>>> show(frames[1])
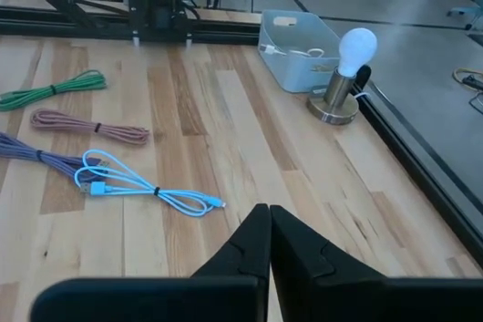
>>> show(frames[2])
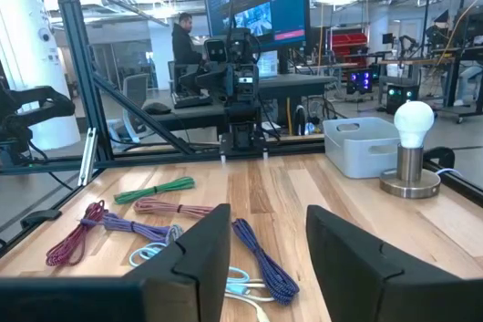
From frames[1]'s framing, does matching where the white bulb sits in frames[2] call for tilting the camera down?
no
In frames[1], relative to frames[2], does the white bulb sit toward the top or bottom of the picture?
top
